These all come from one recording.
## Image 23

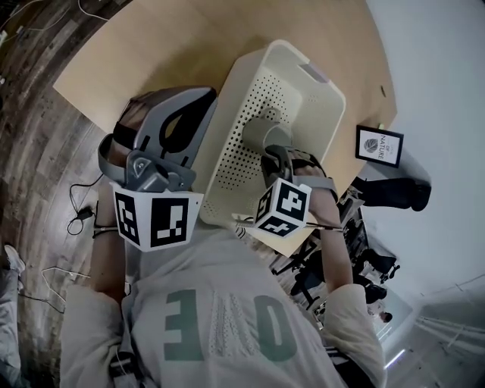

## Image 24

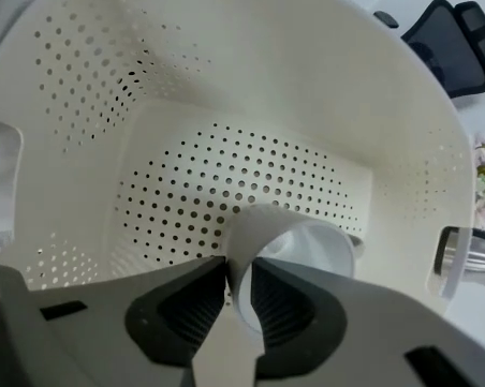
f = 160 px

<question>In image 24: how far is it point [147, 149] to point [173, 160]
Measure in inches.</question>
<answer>Approx. 1.4 in</answer>
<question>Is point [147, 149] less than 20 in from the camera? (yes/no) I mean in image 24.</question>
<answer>Yes</answer>
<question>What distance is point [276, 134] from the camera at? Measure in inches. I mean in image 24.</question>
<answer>Approx. 7.8 in</answer>
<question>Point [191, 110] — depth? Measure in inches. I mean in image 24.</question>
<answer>Approx. 7.1 in</answer>
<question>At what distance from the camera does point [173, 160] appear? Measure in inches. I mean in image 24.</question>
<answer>Approx. 7.1 in</answer>
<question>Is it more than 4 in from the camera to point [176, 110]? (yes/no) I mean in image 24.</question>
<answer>Yes</answer>
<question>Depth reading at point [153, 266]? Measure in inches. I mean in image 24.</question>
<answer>Approx. 7.1 in</answer>
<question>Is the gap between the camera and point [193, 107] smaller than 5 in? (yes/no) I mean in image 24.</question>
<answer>No</answer>
